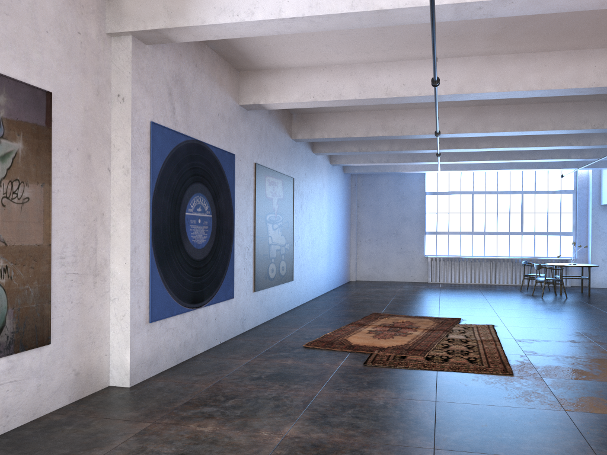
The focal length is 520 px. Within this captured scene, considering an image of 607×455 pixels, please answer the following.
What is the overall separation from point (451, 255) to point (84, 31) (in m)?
14.2

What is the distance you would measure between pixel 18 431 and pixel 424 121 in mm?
8293

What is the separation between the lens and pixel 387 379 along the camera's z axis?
553cm

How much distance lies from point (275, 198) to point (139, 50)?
456 centimetres

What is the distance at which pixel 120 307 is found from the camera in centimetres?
519

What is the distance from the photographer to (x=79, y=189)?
188 inches

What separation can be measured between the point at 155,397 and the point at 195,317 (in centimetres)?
178

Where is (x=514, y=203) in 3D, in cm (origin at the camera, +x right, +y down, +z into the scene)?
(604, -114, 1683)

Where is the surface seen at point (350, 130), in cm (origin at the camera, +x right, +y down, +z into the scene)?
(49, -214, 1039)

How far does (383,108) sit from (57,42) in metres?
6.62

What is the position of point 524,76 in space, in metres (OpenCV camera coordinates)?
(2.65, -2.17, 7.00)

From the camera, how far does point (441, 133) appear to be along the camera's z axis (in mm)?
10006

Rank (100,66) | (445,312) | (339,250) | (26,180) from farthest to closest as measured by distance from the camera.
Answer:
1. (339,250)
2. (445,312)
3. (100,66)
4. (26,180)

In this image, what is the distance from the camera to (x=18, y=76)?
4.07m

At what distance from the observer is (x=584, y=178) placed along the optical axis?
16.3 meters

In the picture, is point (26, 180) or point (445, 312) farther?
point (445, 312)

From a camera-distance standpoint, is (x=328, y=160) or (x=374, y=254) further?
(x=374, y=254)

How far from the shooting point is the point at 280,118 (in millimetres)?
9872

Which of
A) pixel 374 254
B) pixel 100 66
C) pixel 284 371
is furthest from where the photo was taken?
pixel 374 254

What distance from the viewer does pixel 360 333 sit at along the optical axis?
7.98m

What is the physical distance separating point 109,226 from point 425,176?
533 inches

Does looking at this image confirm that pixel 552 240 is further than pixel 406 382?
Yes

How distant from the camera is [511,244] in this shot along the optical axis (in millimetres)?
16863
